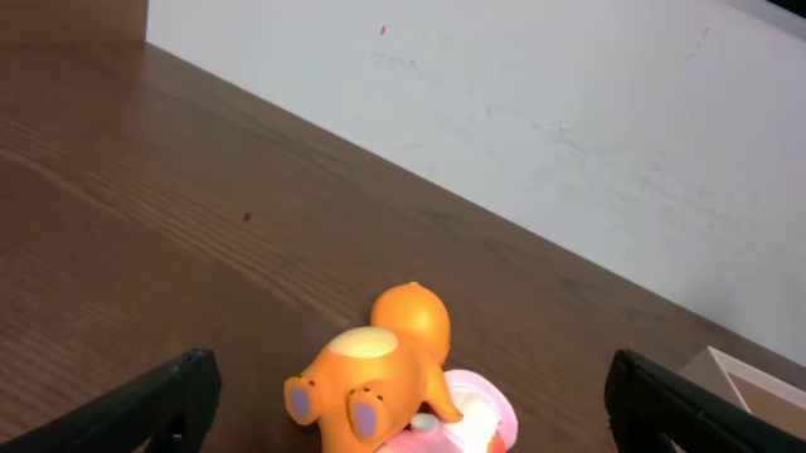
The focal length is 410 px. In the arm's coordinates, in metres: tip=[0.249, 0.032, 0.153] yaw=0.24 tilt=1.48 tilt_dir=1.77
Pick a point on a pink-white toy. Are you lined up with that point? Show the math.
Pink-white toy: at (485, 432)
Going straight down, the gripper lands: below the picture
Offset right in the picture ≈ 0.100 m
Offset up in the picture ≈ 0.074 m
Picture right, in the arm's axes = (cos(yaw), sin(yaw)) = (cos(0.24), sin(0.24)) = (0.971, 0.238)
Picture up, in the arm's axes = (-sin(yaw), cos(yaw)) = (-0.238, 0.971)
Move = offset right · picture right + offset up · picture up = 0.100 · (0.971, 0.238) + 0.074 · (-0.238, 0.971) = (0.079, 0.096) m
New position = tip + move = (0.249, 0.032) + (0.079, 0.096) = (0.328, 0.128) m
Distance to move = √(0.079² + 0.096²) = 0.124 m
Lined up (within 0.02 m)? 0.124 ≥ 0.02, so no
